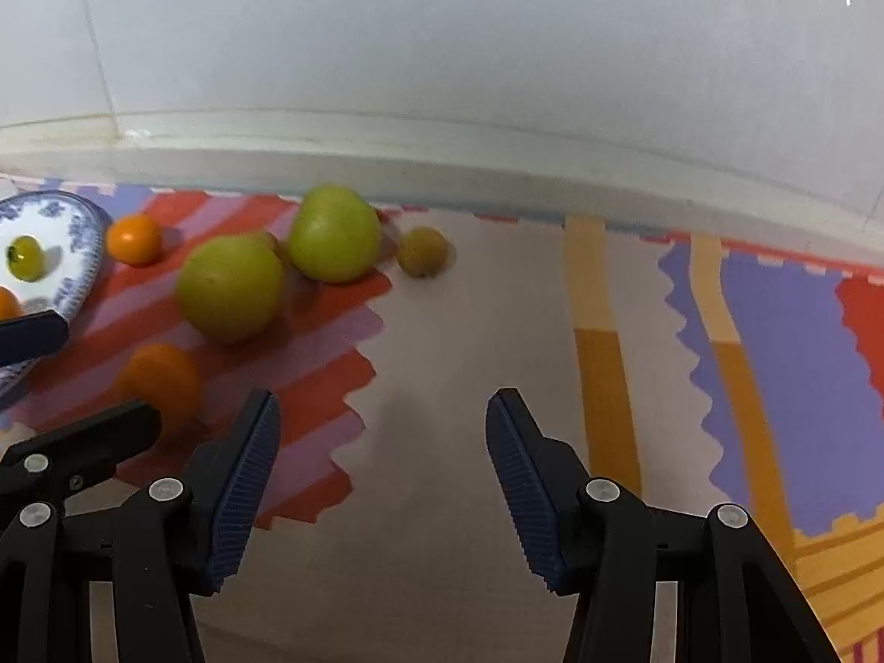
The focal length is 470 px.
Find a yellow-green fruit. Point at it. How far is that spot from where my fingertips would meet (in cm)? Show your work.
Where the fingertips would meet: pixel (386, 402), depth ≈ 12.9 cm
Yellow-green fruit: pixel (336, 231), depth ≈ 22.3 cm
Forward = object depth − fingertip depth = 22.3 − 12.9 = 9.4 cm
Right of the fingertips ≈ -2.3 cm
Down from the fingertips ≈ -5.6 cm
Distance = √(forward² + right² + down²) = √(9.4² + (-2.3)² + (-5.6)²) = 11.2 cm
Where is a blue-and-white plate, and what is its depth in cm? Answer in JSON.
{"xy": [69, 227], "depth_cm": 27.5}
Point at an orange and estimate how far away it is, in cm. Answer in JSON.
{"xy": [157, 375], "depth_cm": 16.7}
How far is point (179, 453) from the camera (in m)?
0.176
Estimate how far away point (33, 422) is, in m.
0.179
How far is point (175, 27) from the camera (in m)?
0.237
